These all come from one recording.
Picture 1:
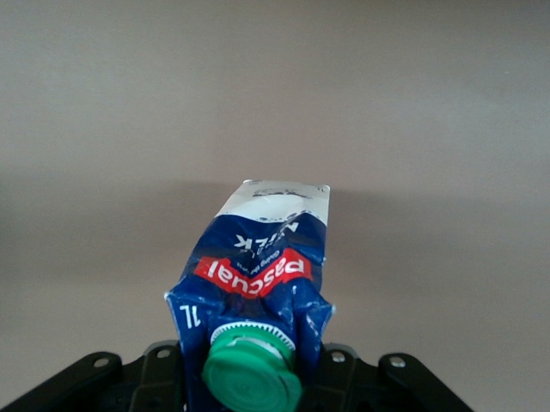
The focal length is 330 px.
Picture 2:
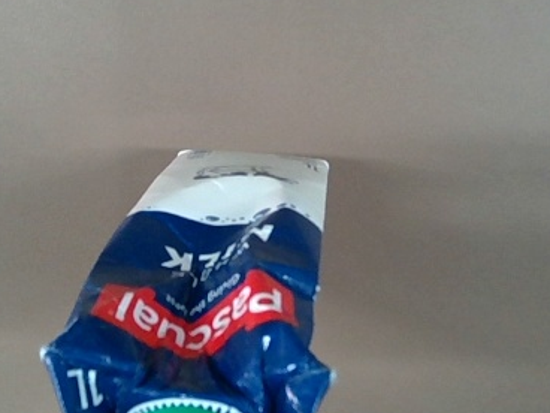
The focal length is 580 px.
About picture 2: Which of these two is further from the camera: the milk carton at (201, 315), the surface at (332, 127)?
the surface at (332, 127)
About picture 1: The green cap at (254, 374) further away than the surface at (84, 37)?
no
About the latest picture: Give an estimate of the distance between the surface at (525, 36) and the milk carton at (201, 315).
~28.6 centimetres
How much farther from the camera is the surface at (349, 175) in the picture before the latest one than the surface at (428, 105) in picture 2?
8.5 centimetres
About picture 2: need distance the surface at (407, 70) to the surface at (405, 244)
~10.6 centimetres
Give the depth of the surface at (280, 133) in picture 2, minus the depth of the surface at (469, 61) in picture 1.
-5.7 centimetres
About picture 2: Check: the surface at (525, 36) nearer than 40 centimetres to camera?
yes
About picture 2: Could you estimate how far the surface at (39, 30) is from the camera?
~33.0 centimetres
